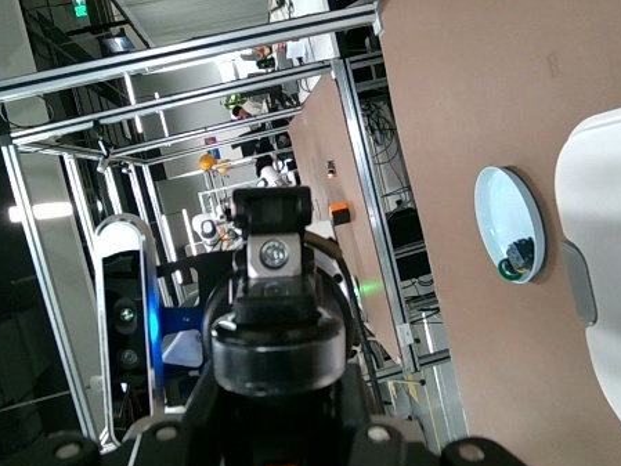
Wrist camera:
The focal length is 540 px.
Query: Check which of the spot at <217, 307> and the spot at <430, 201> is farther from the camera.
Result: the spot at <430, 201>
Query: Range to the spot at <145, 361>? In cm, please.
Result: 28.7 centimeters
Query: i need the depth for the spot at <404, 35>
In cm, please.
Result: 112.4 centimeters
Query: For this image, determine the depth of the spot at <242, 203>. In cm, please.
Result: 16.0 centimeters
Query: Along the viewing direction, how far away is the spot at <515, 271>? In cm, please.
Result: 79.7 centimeters
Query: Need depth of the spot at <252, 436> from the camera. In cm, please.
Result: 13.5 centimeters
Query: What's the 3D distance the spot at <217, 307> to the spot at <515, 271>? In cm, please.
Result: 64.5 centimeters
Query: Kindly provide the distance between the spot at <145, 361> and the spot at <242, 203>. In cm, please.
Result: 16.3 centimeters
